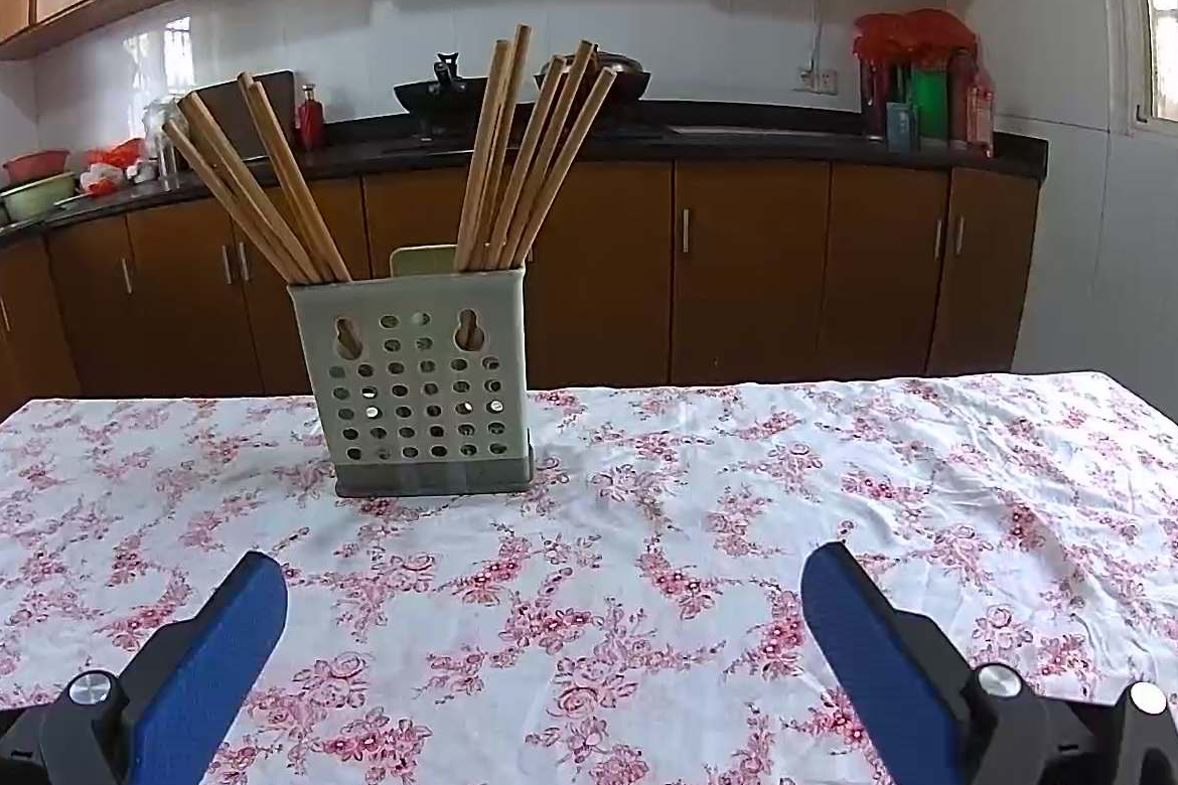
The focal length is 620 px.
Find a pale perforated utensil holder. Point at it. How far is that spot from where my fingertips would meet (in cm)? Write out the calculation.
Where the fingertips would meet: pixel (550, 546), depth ≈ 12.9 cm
Pale perforated utensil holder: pixel (421, 414), depth ≈ 35.1 cm
Forward = object depth − fingertip depth = 35.1 − 12.9 = 22.2 cm
Right of the fingertips ≈ -7.2 cm
Down from the fingertips ≈ -1.4 cm
Distance = √(forward² + right² + down²) = √(22.2² + (-7.2)² + (-1.4)²) = 23.4 cm
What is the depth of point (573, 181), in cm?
138.2
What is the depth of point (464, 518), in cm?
35.1
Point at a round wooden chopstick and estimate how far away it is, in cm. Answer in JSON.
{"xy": [281, 155], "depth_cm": 27.8}
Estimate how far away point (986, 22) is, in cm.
138.6
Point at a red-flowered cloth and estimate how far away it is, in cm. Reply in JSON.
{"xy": [549, 754], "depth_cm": 20.7}
